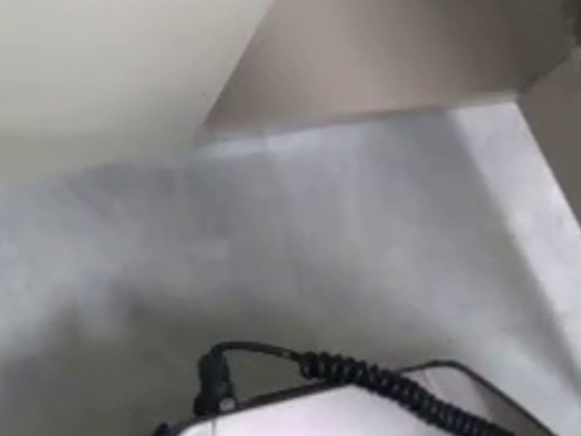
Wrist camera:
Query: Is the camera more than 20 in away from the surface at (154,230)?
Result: Yes.
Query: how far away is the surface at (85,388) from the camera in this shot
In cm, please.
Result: 78.5 cm.
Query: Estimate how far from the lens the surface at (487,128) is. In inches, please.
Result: 40.7 in.
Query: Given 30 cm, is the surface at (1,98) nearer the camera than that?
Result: No.
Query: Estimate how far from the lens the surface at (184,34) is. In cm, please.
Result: 53.5 cm.
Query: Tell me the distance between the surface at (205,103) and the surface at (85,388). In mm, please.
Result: 313 mm.
